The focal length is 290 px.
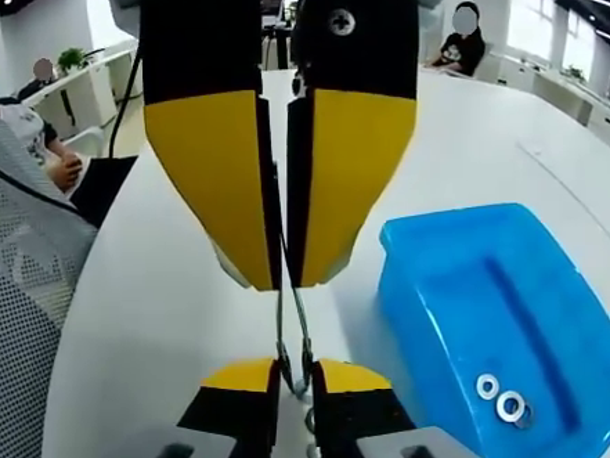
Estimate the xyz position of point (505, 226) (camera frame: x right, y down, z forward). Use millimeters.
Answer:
(144, -2, 174)

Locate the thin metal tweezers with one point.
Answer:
(300,321)

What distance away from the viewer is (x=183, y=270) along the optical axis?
19.8 cm

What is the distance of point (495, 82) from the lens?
121.07 inches

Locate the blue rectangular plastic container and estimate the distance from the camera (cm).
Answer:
[545,306], 14.3 cm

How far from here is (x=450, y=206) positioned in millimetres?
251

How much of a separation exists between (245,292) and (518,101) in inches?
34.83

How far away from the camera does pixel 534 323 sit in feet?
0.489

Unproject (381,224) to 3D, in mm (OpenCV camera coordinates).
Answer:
(62, -3, 233)

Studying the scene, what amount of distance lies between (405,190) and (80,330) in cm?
30.1

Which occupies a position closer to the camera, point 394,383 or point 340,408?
point 340,408

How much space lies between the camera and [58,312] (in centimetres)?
17.9

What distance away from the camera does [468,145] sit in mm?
352

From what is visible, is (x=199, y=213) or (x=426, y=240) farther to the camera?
(x=426, y=240)

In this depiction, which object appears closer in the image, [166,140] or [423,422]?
[166,140]

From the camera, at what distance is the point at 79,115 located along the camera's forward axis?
241.9 cm

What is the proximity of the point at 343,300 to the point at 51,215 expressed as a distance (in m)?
0.256

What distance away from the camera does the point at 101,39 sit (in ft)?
9.395

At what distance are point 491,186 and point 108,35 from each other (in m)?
4.925
